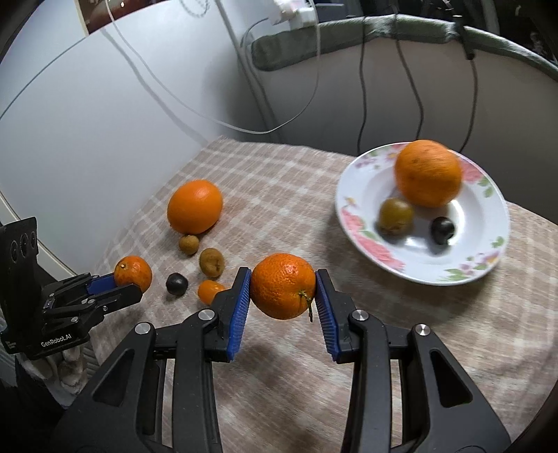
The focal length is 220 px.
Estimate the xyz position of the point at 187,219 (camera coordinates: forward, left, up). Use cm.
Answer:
(23.3, 10.8, 0.1)

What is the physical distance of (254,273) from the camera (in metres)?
0.111

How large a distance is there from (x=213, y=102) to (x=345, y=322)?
1.650ft

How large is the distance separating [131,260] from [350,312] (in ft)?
0.588

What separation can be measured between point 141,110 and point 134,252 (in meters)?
0.269

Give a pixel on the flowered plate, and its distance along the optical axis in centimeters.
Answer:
[356,230], 16.3 centimeters

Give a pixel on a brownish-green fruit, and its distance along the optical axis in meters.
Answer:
[396, 215], 0.159 meters

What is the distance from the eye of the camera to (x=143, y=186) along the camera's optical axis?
37.3 cm

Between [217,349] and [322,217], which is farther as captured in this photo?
[322,217]

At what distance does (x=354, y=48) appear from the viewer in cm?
25.8

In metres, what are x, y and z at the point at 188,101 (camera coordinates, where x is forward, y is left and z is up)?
(0.381, 0.198, 0.256)

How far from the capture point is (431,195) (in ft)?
0.489

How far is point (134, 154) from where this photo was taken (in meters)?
0.337

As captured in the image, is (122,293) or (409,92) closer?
(122,293)

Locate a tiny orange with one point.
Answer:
[209, 291]

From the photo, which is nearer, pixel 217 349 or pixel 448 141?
pixel 217 349

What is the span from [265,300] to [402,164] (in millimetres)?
161

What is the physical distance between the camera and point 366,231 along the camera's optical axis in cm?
16.5

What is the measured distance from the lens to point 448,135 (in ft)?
0.843

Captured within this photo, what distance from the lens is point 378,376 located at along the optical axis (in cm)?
4.5

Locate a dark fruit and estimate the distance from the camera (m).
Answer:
[442,228], 0.142 m
